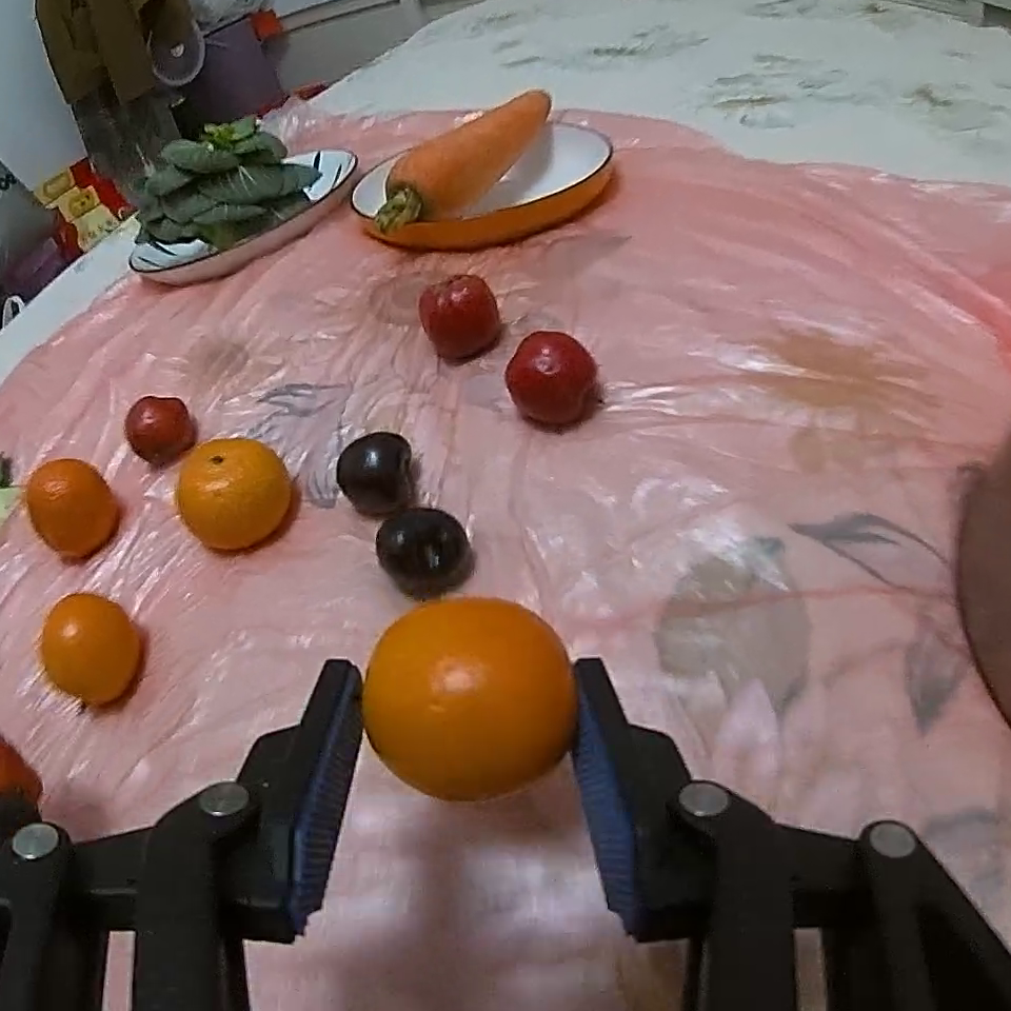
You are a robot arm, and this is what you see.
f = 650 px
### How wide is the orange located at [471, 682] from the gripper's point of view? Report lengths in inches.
1.4 inches

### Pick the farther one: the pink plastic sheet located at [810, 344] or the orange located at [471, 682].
the pink plastic sheet

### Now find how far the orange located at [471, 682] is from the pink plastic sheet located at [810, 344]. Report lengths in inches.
8.3 inches

